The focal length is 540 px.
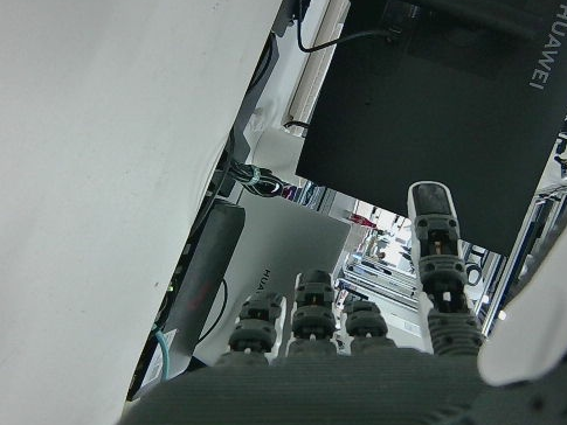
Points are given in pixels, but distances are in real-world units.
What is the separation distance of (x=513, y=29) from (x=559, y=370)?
65.5cm

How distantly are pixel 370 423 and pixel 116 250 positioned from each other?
0.37m

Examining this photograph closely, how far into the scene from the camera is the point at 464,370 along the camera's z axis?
8.2 cm

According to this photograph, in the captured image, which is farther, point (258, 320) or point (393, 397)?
point (258, 320)

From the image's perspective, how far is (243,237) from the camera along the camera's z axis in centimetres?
90.3

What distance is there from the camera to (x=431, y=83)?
693 millimetres

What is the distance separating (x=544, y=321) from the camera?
72 mm

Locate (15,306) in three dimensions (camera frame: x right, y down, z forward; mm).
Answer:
(-154, 54, 325)

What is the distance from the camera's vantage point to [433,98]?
0.69 m

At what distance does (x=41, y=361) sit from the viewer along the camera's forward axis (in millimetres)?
376

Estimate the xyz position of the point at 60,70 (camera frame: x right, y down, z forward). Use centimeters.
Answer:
(-11.3, -7.2, 28.1)

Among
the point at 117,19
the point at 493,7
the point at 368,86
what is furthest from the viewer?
the point at 368,86

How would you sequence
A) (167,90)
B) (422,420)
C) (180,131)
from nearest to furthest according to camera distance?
(422,420)
(167,90)
(180,131)

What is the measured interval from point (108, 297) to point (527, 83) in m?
0.54

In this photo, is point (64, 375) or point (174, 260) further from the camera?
point (174, 260)

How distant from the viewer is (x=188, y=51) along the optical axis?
39.7cm

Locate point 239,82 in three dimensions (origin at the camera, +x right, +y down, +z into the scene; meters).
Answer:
(-0.041, -0.123, 0.511)

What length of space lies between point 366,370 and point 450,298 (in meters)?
0.11

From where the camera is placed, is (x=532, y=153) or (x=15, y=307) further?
(x=532, y=153)

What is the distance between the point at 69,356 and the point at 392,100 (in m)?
0.50

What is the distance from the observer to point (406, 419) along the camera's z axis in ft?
0.25

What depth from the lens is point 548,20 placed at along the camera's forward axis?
0.64 meters

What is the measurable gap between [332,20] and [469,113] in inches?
19.34
